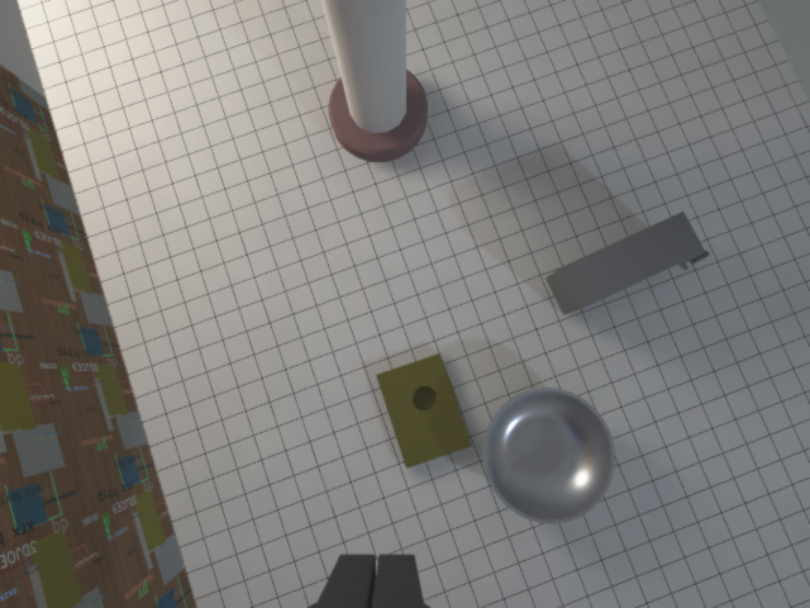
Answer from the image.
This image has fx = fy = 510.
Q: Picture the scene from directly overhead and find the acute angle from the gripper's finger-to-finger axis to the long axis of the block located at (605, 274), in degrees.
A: 24°
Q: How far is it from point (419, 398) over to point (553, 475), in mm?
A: 130 millimetres
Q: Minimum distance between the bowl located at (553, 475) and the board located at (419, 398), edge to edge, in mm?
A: 15 millimetres
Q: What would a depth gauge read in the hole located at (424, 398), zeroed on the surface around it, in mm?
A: 7 millimetres
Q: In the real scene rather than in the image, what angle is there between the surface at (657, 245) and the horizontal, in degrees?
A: 0°
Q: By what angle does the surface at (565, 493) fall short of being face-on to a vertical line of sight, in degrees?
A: 46°
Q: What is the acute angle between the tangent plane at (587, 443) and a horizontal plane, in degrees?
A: 46°
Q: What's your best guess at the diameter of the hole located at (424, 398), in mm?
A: 21 millimetres
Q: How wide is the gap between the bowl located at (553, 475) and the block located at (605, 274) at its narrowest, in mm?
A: 65 millimetres
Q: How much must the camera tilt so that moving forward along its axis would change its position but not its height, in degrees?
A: 82°
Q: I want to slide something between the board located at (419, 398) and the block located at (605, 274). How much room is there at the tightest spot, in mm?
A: 114 millimetres
